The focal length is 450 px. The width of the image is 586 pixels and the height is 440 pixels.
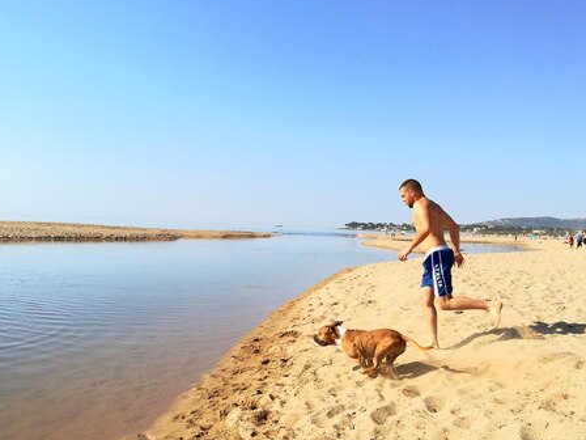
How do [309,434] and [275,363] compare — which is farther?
[275,363]

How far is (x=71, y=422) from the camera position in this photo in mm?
4841

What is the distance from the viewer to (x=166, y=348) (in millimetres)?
7715

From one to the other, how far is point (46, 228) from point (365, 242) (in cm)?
4084

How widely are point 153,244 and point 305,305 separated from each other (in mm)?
34140

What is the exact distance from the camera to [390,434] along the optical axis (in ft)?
12.7

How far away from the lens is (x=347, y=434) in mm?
3950

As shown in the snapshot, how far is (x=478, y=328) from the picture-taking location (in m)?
6.41

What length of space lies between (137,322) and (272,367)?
434 cm

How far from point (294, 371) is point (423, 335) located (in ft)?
6.68

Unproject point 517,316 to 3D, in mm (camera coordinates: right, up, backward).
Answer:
(3437, -1490, -6871)

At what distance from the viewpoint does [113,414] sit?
509 cm

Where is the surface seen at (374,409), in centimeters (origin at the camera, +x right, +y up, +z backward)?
(80, -187, -435)

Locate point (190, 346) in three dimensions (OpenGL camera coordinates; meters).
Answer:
(-1.86, -2.30, -7.95)

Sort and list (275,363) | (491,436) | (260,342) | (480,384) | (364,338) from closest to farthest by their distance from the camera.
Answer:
(491,436), (480,384), (364,338), (275,363), (260,342)

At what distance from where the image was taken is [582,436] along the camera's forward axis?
339 centimetres

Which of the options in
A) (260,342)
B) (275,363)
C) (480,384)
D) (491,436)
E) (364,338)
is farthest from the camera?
(260,342)

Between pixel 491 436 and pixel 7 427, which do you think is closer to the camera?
pixel 491 436

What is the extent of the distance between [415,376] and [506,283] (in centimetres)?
677

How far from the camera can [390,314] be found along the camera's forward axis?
8159 millimetres

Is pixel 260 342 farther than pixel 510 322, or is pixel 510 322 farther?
pixel 260 342

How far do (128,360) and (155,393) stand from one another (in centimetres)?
148

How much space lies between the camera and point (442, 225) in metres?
5.74
